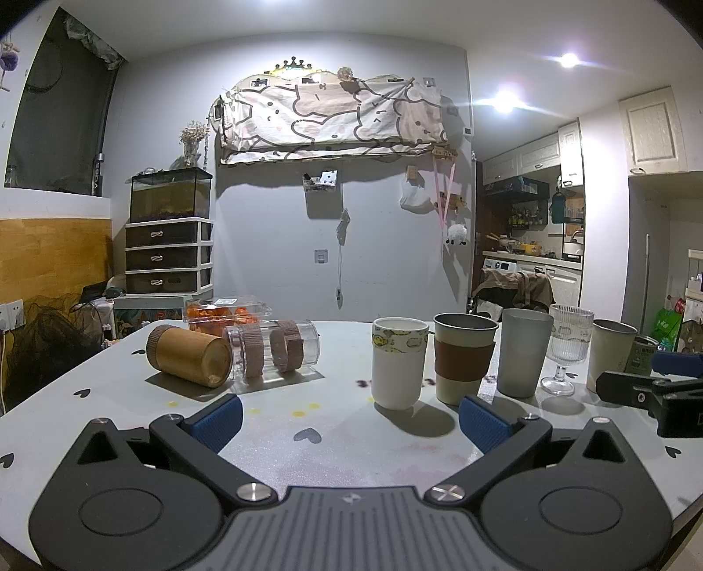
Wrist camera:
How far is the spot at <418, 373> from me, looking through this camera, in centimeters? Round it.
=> About 36cm from the camera.
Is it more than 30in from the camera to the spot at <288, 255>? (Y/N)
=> Y
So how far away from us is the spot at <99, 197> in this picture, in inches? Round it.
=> Close to 43in.
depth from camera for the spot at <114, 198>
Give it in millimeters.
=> Estimated at 1168mm.
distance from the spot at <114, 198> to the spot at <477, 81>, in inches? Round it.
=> That's roughly 82in.
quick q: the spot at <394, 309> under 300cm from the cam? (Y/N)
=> Y
